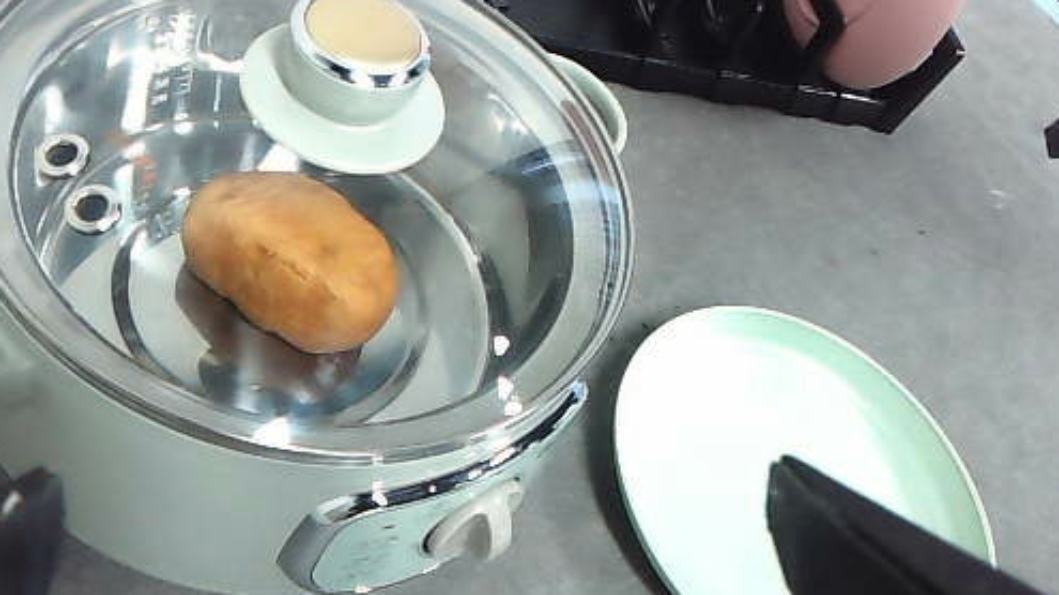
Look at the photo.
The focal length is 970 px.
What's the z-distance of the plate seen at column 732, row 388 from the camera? 52.7cm
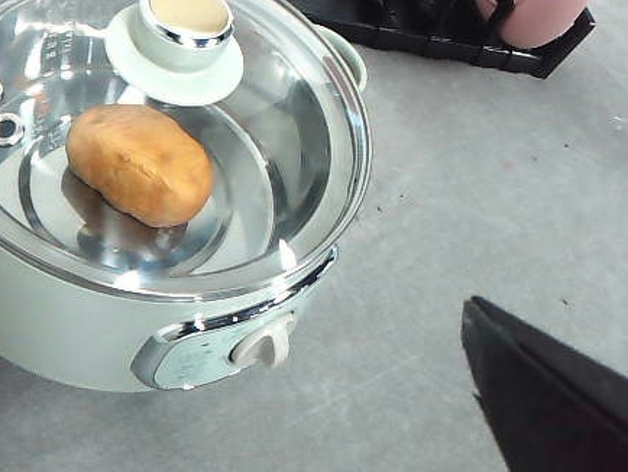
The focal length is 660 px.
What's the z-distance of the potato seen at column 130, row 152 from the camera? 37.0cm
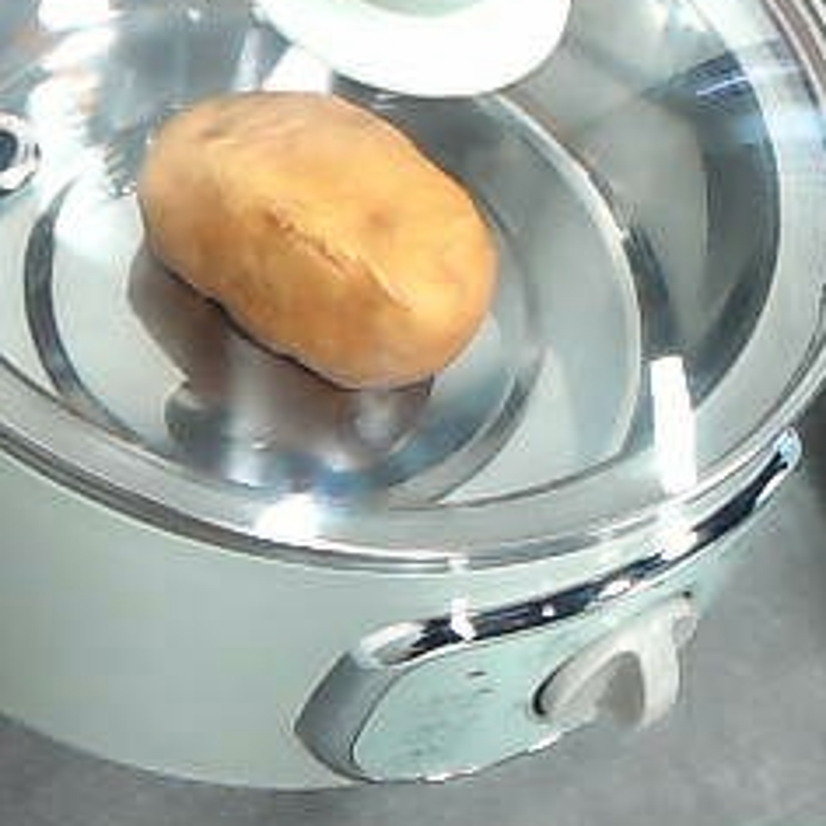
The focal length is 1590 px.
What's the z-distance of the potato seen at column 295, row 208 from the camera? 37.0cm
